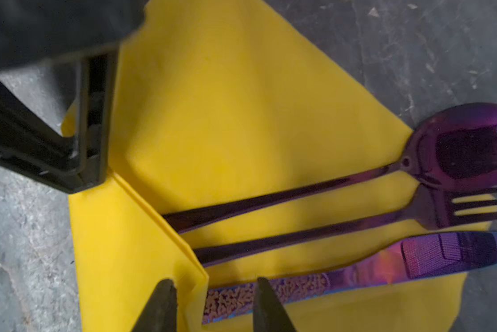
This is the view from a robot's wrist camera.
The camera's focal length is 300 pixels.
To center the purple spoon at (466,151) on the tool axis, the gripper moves 0.120 m right and 0.016 m up.
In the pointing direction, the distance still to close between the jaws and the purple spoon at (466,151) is 0.058 m.
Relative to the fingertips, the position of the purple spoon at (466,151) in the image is higher.
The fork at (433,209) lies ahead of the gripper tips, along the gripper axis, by 0.056 m.
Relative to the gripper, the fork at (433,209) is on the right.
